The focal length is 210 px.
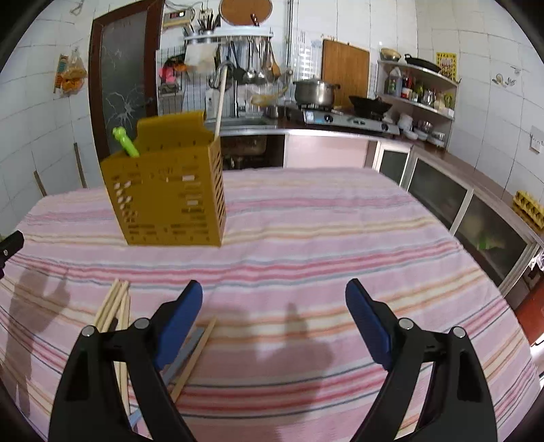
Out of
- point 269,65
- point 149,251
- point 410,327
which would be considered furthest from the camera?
point 269,65

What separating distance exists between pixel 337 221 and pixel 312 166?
90.1 cm

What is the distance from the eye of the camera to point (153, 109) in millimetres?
1191

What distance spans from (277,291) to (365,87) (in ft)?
5.999

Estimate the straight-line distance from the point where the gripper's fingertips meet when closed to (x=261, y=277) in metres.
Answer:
0.101

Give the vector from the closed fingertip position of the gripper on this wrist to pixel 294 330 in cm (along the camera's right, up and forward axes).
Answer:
(1.9, -6.3, 4.7)

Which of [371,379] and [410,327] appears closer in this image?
[410,327]

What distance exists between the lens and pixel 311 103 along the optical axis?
106.0 centimetres

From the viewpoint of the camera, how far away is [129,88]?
1.033 metres

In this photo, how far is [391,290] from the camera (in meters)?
0.206

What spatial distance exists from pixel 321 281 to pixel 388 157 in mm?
1269

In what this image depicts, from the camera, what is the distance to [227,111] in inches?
50.63

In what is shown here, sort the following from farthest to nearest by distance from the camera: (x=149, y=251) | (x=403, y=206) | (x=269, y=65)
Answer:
(x=269, y=65) → (x=403, y=206) → (x=149, y=251)

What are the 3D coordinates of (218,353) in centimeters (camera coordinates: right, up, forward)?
(-4.7, -11.3, 15.3)

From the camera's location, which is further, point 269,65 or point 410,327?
point 269,65

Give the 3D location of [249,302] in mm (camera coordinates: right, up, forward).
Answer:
(-24, -79, 201)

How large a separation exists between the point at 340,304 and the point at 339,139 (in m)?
1.095

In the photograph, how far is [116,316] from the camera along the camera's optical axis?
164 mm

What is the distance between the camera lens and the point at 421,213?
332 millimetres

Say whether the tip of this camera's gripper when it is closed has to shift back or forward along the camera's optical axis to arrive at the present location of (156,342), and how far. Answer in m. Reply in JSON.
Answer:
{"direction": "back", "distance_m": 0.067}

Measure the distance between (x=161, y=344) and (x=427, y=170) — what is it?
150.9 cm

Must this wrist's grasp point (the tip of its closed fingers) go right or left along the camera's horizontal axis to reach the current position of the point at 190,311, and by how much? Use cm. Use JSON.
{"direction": "left", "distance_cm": 4.3}

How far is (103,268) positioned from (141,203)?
110 mm

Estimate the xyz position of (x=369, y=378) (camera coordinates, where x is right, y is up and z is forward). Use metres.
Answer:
(0.083, -0.134, 0.129)

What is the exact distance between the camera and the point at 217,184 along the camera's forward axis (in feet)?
0.829

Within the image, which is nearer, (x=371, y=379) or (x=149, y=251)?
(x=371, y=379)

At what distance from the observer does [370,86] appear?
54.02 inches
